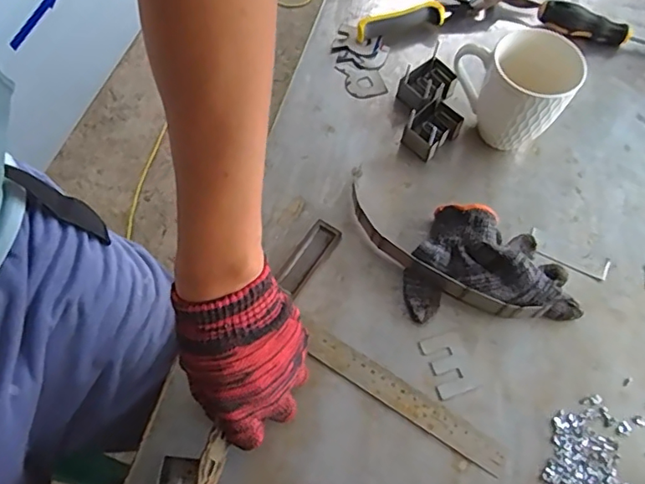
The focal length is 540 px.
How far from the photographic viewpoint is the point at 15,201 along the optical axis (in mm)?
430

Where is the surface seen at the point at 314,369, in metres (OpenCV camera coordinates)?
(-0.007, 0.112, 0.472)

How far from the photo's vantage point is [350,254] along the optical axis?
52.1cm

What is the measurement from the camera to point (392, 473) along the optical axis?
439 millimetres

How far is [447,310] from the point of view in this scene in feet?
1.66

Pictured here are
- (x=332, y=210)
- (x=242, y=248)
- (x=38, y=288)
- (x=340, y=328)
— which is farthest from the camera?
(x=332, y=210)

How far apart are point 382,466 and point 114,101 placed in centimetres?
138.2

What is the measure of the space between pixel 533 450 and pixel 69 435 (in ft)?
1.31

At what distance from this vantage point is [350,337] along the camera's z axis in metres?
0.48

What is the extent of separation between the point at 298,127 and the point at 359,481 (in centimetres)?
35.4

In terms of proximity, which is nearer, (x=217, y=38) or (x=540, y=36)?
(x=217, y=38)

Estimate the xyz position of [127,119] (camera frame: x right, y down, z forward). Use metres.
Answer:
(-0.538, -0.338, 1.497)

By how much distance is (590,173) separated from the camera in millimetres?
572

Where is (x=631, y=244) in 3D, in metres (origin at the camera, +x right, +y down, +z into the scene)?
(0.308, 0.003, 0.534)

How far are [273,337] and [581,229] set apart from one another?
0.34 meters

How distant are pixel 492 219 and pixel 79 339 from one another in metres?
0.38

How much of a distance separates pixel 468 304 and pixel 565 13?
1.241 ft

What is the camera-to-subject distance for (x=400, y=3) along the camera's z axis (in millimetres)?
668

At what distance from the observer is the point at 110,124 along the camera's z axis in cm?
147.5

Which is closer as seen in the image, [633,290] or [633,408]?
[633,408]

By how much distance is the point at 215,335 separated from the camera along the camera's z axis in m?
0.39

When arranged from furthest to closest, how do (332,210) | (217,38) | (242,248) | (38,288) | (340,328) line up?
(332,210) > (340,328) > (38,288) > (242,248) > (217,38)
